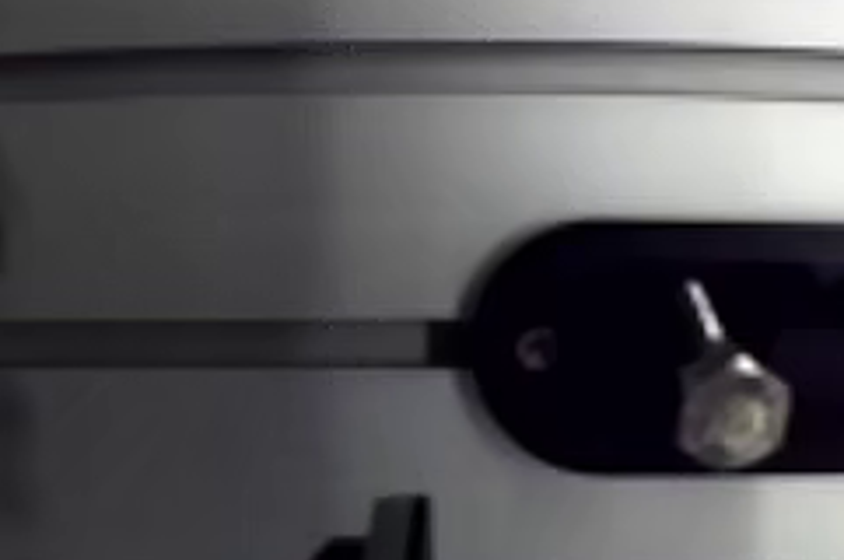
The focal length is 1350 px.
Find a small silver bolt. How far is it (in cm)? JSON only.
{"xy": [733, 390], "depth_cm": 19.1}
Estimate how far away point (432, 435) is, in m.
0.24
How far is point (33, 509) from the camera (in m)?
0.25
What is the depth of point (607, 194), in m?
0.24
